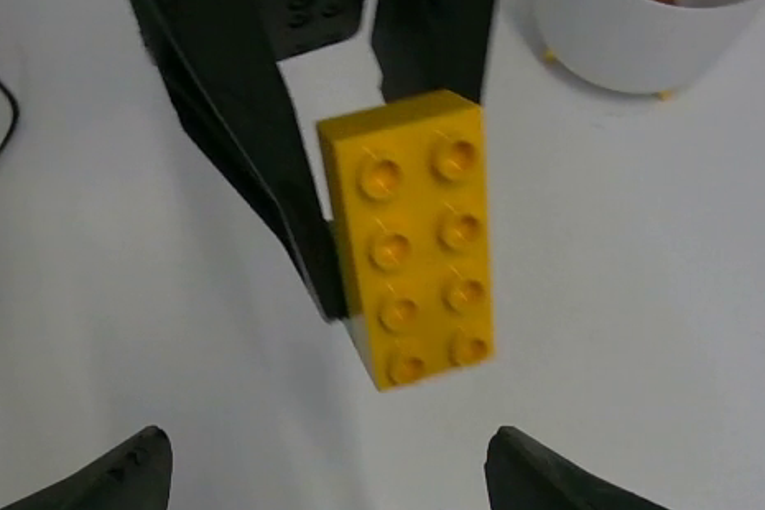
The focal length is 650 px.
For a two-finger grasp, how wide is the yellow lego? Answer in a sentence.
The yellow lego has a width of 32mm.

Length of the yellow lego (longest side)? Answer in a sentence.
In real life, the yellow lego is about 62mm long.

